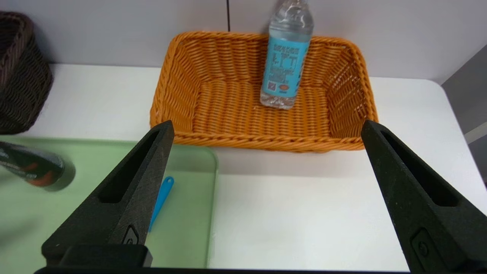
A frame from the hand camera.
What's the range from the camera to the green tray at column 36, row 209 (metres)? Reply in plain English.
The green tray at column 36, row 209 sits 0.342 metres from the camera.

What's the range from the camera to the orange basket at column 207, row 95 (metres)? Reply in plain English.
The orange basket at column 207, row 95 sits 0.426 metres from the camera.

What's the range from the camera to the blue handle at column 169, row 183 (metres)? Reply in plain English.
The blue handle at column 169, row 183 sits 0.342 metres from the camera.

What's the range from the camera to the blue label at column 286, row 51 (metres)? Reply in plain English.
The blue label at column 286, row 51 sits 0.329 metres from the camera.

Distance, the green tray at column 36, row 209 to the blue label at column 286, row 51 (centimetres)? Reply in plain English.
The straight-line distance between the green tray at column 36, row 209 and the blue label at column 286, row 51 is 40.9 centimetres.

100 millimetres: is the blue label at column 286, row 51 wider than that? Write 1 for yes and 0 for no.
0

